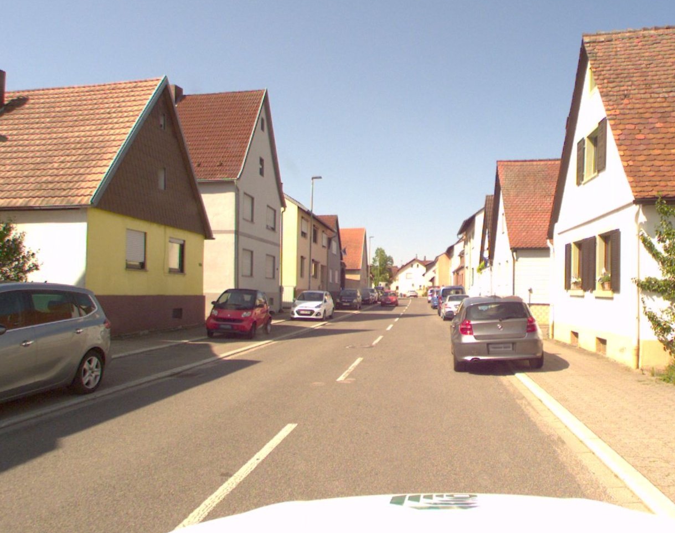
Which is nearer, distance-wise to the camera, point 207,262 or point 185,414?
point 185,414

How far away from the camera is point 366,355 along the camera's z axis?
42.6 ft

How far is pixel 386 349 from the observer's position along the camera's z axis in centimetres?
1414

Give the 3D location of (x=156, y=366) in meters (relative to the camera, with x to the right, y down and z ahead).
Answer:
(-3.57, 2.05, 11.76)

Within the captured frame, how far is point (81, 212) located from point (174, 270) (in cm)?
527

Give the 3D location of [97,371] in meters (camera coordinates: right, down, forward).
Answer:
(-3.58, 1.62, 8.95)

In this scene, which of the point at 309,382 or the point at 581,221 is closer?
the point at 309,382

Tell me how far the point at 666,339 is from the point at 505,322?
2960mm

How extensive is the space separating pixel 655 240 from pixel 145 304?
15155mm

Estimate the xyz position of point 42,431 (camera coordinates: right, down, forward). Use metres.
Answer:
(-3.25, 1.86, 6.66)

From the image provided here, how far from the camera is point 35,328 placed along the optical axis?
7.49m

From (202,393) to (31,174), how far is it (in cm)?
1172

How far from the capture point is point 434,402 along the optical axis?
7.32m

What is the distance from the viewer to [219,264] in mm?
26475

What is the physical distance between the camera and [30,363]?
7.47m

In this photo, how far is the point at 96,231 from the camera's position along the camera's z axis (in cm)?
1617

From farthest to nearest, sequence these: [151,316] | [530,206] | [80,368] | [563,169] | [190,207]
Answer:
[530,206], [190,207], [151,316], [563,169], [80,368]

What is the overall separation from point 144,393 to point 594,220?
33.3 feet

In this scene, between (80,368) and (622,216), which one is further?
(622,216)

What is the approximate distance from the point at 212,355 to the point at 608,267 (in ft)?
31.5

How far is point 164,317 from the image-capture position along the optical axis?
1961 cm

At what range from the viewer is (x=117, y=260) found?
673 inches

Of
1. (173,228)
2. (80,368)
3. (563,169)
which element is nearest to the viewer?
(80,368)
